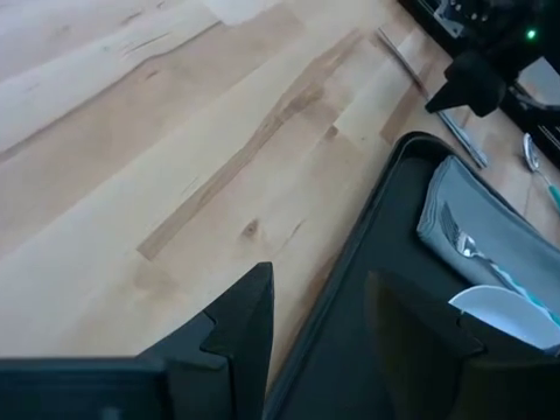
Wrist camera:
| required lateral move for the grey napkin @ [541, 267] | right |
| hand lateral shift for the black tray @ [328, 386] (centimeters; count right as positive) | +2 |
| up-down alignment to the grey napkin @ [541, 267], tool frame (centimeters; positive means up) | -15 |
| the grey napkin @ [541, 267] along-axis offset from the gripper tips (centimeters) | 29 |
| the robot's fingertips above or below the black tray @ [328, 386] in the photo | above |
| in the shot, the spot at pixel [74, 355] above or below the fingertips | below |
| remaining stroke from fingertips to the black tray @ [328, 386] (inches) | 4 |
